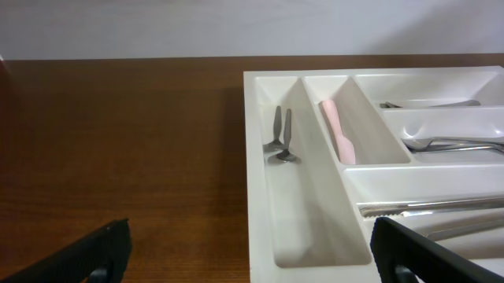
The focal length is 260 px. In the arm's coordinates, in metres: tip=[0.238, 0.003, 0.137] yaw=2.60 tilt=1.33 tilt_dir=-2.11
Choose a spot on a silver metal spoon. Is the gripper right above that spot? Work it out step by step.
Silver metal spoon: at (286, 156)
Spot straight below the gripper: below the image
Gap right in the image ≈ 0.042 m
Gap up in the image ≈ 0.191 m
Image right, in the arm's axes = (cos(yaw), sin(yaw)) = (cos(2.60), sin(2.60)) = (-0.857, 0.516)
Image up, in the arm's axes = (-sin(yaw), cos(yaw)) = (-0.516, -0.857)
Move = gap right · image right + gap up · image up = 0.042 · (-0.857, 0.516) + 0.191 · (-0.516, -0.857) = (-0.135, -0.142) m
Target = tip + move = (0.238, 0.003) + (-0.135, -0.142) = (0.103, -0.139) m
Length of the move = √((-0.135)² + (-0.142)²) = 0.196 m
Lined up (within 0.02 m)? 0.196 ≥ 0.02, so no
